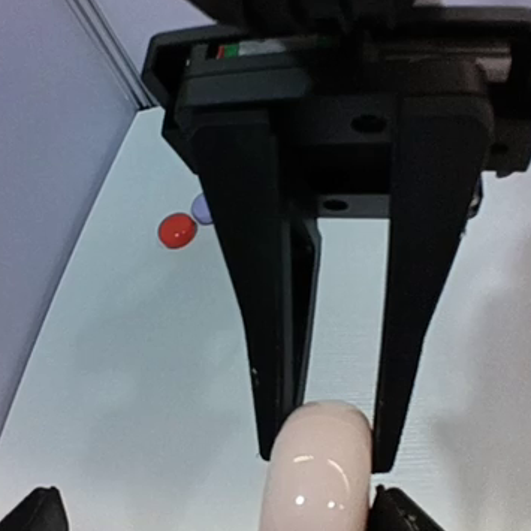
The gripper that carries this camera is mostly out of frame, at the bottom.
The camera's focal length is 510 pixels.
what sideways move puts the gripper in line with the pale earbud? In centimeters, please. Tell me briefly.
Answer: 1.8 cm to the right.
